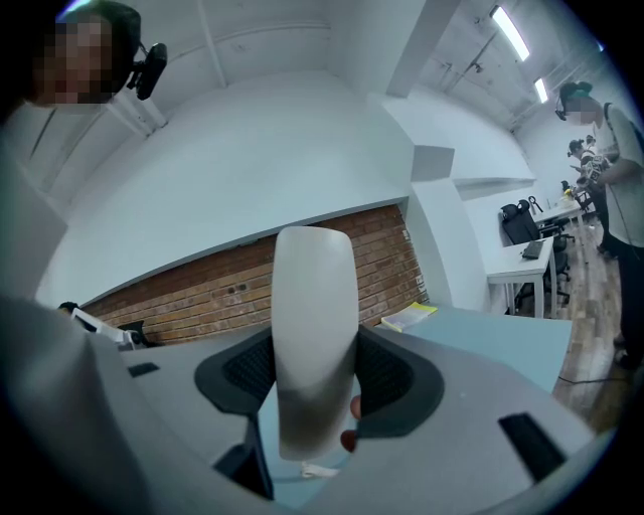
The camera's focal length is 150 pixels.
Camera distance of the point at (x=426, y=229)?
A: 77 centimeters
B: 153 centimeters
A
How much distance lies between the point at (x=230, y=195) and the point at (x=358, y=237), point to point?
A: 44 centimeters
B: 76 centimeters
B
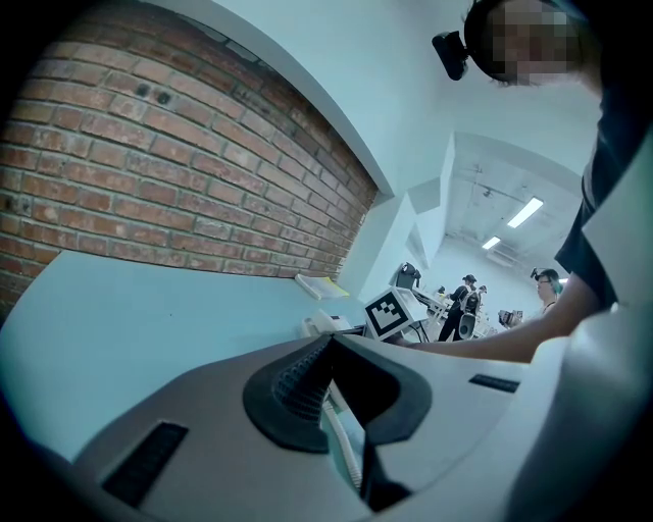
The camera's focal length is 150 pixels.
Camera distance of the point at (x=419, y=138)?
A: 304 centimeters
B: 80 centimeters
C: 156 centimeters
B
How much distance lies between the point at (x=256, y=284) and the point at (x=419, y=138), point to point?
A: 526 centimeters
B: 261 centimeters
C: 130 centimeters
C
